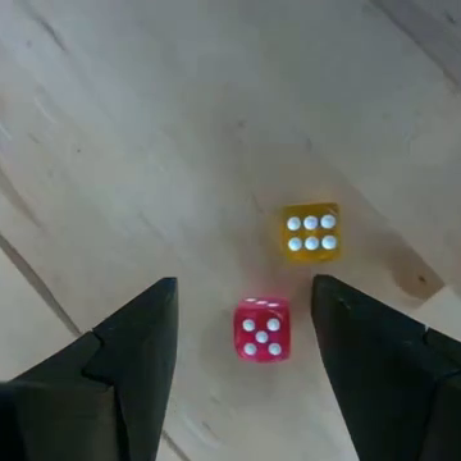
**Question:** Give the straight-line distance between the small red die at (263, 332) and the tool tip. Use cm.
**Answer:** Around 1.0cm to the small red die at (263, 332).

